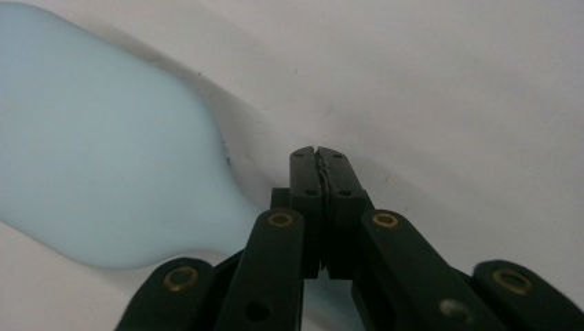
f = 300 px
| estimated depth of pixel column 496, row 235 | 11.9cm. |
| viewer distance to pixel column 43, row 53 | 13.0cm. |
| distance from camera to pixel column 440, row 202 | 12.2cm. |
